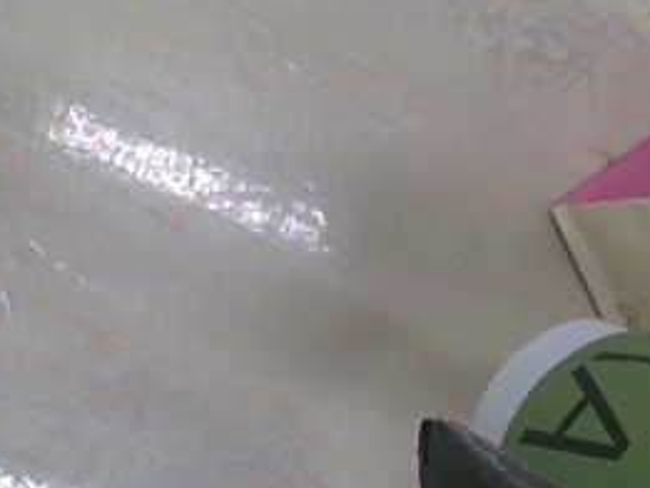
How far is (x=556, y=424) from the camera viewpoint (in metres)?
0.252

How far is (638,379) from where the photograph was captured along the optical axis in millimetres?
248

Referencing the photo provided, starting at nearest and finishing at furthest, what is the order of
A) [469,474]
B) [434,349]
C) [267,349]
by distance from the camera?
1. [469,474]
2. [267,349]
3. [434,349]

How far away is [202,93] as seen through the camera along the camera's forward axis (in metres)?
0.324

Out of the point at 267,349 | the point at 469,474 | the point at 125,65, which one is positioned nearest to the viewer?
the point at 469,474

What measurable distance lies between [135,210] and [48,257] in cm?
3.3

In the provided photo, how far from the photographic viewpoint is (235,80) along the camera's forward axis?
32.8 cm

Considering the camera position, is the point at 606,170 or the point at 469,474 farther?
the point at 606,170

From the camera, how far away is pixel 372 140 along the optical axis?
348 millimetres

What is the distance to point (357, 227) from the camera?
347 mm

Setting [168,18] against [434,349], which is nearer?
[168,18]

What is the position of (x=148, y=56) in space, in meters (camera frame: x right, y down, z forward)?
(-0.058, -0.062, 0.316)

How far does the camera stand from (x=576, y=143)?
0.381 m

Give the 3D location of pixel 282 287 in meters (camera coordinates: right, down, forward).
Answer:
(-0.015, 0.015, 0.337)

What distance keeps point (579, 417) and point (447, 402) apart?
4.65 inches

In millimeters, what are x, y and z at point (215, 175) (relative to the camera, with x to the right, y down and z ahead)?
(-38, -23, 327)

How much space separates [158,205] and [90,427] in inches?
3.02

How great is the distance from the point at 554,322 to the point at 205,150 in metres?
0.149

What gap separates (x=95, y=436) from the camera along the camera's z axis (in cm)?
31.3

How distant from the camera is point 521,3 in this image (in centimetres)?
37.0

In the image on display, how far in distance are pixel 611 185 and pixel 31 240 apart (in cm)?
21.0

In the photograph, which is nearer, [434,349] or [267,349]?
[267,349]

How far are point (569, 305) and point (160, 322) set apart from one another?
0.520ft
